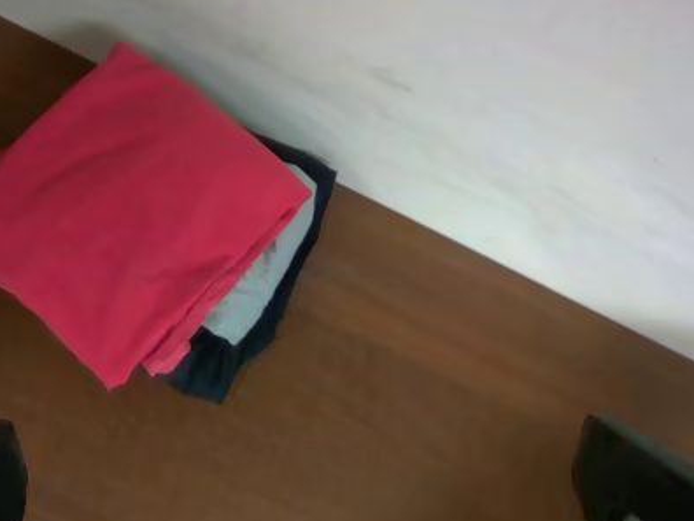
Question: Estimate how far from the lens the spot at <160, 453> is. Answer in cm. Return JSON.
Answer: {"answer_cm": 47.6}

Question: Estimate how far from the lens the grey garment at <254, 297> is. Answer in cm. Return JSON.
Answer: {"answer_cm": 47.6}

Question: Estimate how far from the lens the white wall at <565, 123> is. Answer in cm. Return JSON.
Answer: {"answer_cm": 46.2}

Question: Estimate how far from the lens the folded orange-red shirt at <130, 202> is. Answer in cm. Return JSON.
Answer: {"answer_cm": 43.6}

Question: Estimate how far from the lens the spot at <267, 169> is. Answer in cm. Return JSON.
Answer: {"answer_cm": 46.8}

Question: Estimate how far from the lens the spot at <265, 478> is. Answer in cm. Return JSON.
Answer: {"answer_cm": 49.8}

